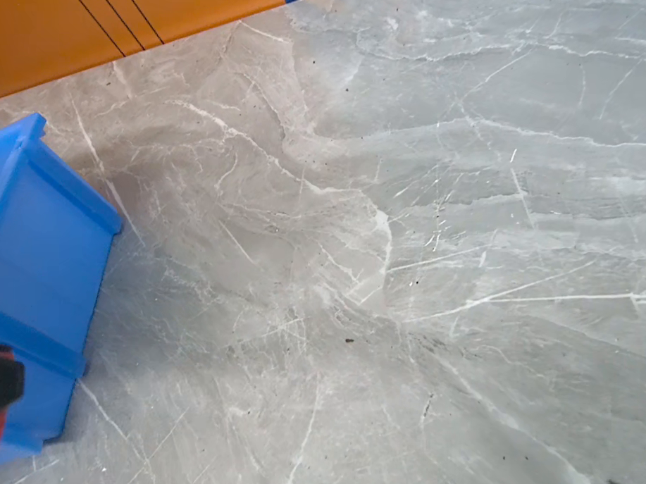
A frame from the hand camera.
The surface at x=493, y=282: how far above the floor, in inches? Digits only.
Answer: 0.0
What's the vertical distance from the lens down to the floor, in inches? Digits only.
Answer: 10.7
